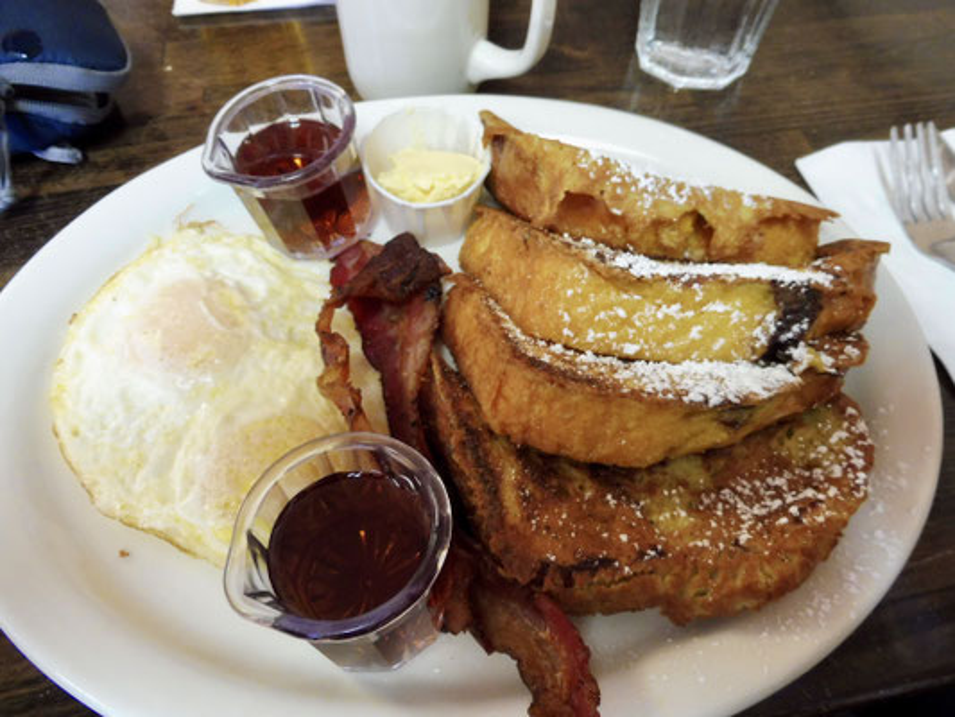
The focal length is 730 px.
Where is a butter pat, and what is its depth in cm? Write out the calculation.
Pixel: (429, 174)
Edge pixels: (375, 178), (481, 171)
Apparent size = √((481 - 375)² + (178 - 171)²) = 106 px
Actual size ≈ 3.7 cm
Depth = focal length × actual size / apparent size = 730 × 3.7 / 106 = 25.5 cm
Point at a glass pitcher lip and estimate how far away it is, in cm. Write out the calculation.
Pixel: (384, 608)
Edge pixels: (233, 608), (443, 484)
Apparent size = √((443 - 233)² + (608 - 484)²) = 244 px
Actual size ≈ 5.8 cm
Depth = focal length × actual size / apparent size = 730 × 5.8 / 244 = 17.4 cm
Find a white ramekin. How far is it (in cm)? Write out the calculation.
Pixel: (434, 138)
Edge pixels: (420, 108), (430, 244)
Apparent size = √((430 - 420)² + (244 - 108)²) = 136 px
Actual size ≈ 5.0 cm
Depth = focal length × actual size / apparent size = 730 × 5.0 / 136 = 26.8 cm
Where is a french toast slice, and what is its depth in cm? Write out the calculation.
Pixel: (658, 509)
Edge pixels: (461, 499), (848, 520)
Apparent size = √((848 - 461)² + (520 - 499)²) = 388 px
Actual size ≈ 10.1 cm
Depth = focal length × actual size / apparent size = 730 × 10.1 / 388 = 19.0 cm
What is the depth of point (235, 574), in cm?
17.5
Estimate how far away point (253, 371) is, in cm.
23.7
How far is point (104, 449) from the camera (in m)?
0.227
